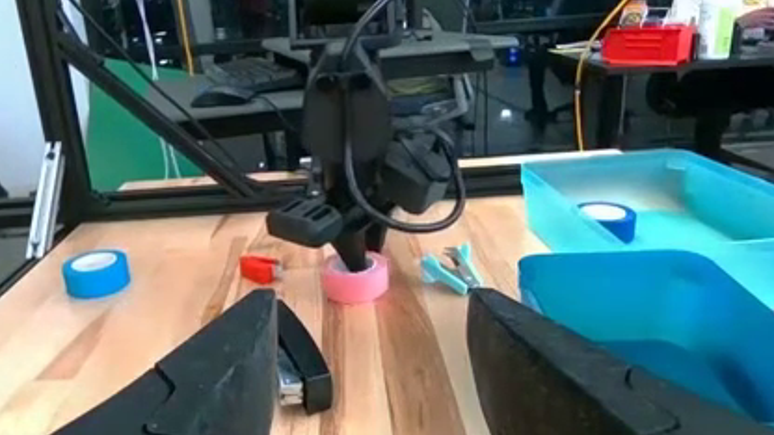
The Euclidean distance from the gripper fingertips to the pink roll @ [352, 289] is 16.3in.
